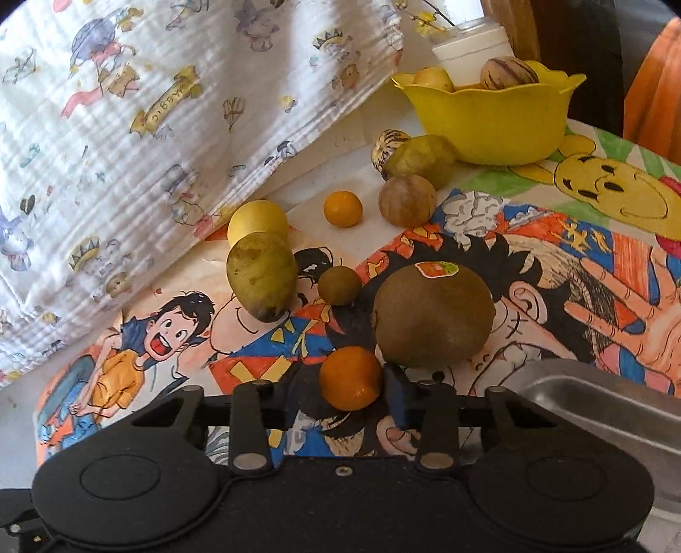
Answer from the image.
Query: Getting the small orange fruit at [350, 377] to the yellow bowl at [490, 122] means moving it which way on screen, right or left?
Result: right
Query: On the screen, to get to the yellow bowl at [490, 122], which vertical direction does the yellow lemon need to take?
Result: up
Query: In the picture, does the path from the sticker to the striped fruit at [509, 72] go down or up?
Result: up
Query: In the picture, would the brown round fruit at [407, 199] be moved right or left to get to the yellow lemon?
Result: left
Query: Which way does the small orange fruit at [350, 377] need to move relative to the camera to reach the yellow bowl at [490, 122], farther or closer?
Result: farther
